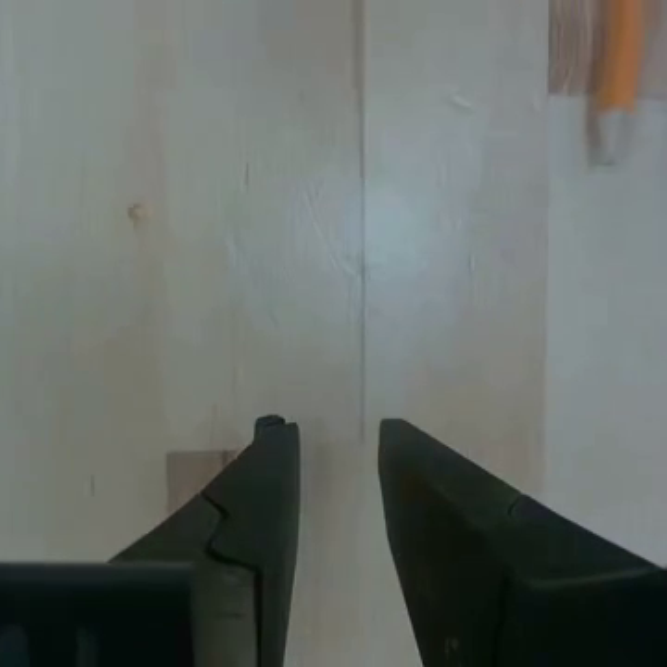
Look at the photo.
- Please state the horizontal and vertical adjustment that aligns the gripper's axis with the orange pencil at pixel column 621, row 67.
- Right: 6.8 cm, up: 6.6 cm.
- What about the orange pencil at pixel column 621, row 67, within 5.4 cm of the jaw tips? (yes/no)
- No.
